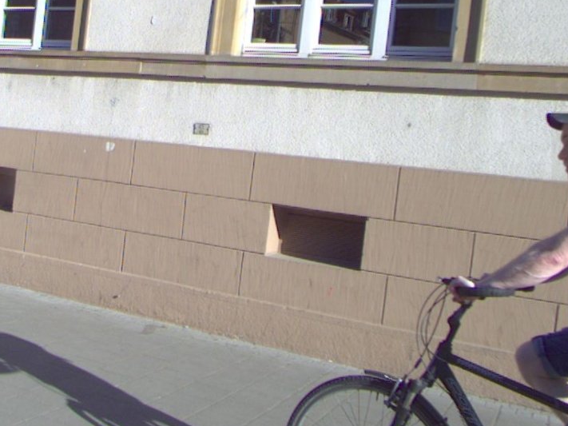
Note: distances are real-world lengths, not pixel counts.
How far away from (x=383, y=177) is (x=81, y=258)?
2959 mm

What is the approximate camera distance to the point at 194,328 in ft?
23.3

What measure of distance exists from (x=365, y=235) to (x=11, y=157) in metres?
3.66

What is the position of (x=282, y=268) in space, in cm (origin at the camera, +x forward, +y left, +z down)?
(683, 3, 45)

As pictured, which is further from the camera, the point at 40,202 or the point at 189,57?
the point at 40,202

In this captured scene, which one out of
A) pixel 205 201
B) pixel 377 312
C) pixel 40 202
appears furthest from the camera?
pixel 40 202

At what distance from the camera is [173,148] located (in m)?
7.20

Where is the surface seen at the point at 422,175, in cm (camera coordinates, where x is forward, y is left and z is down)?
(647, -103, -28)

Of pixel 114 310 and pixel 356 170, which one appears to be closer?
pixel 356 170

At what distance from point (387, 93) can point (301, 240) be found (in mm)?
1422

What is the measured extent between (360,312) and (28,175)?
11.7 ft

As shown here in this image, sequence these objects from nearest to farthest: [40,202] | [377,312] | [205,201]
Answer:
[377,312] < [205,201] < [40,202]

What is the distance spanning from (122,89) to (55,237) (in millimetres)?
1578

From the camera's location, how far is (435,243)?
21.1 ft

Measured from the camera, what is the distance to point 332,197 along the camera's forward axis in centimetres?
669

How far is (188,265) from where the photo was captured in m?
7.15

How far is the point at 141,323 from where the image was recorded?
23.2 ft

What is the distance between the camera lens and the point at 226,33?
23.1 feet

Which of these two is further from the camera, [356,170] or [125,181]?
[125,181]

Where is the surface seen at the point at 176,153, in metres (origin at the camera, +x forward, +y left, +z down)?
(7.17, 0.97, -0.52)

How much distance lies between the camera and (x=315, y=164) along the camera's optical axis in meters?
6.74

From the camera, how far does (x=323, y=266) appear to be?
22.5ft

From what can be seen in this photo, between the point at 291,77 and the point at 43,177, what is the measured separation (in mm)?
2751
